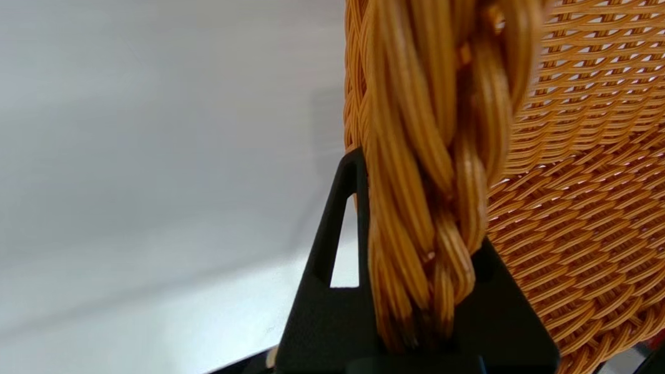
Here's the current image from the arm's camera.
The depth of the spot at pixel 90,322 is 216 millimeters.
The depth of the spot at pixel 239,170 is 205 millimeters.
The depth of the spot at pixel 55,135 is 161 millimeters.
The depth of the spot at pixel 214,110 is 182 millimeters.
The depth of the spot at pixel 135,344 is 238 millimeters.
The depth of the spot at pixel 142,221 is 197 millimeters.
